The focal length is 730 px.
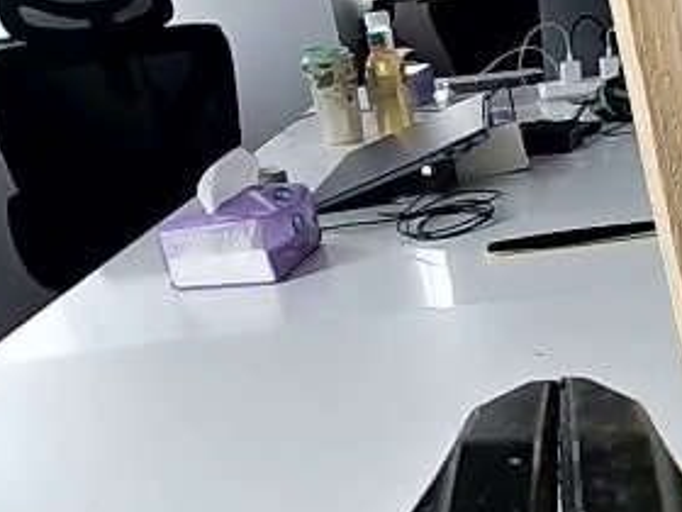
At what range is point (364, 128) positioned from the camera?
1.304 m

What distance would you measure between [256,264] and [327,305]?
3.95 inches

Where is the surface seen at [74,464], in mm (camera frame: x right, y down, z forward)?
(-142, 117, 449)

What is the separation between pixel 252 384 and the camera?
0.503m

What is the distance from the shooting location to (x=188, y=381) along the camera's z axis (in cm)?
52.6

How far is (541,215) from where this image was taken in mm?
747

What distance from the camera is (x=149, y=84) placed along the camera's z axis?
1.793 metres

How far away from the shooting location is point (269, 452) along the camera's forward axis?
0.415 metres

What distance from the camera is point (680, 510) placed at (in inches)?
2.37

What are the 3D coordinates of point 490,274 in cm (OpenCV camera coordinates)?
(12.4, 1.4, 61.7)

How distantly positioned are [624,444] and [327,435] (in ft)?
1.185

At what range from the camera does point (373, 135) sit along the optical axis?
4.263ft

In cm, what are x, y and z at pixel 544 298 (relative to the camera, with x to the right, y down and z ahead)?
(14.9, 3.0, 53.9)

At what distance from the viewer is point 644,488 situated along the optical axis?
6.3cm
